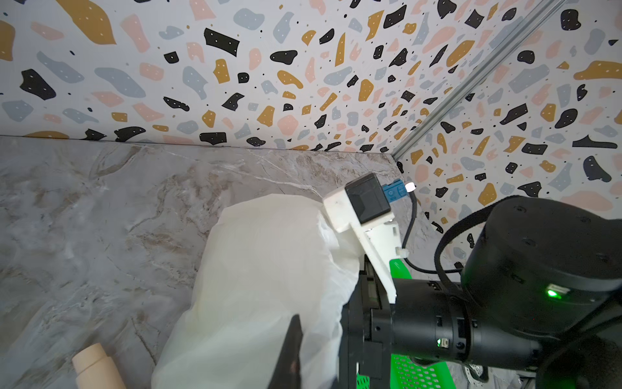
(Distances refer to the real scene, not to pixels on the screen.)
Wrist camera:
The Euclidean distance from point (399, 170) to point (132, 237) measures 0.83 m.
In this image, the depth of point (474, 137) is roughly 0.65 m.
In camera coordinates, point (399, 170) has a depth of 0.85 m.
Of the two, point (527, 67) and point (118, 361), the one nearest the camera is point (118, 361).
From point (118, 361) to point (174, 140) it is 0.35 m.
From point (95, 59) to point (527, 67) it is 0.89 m.
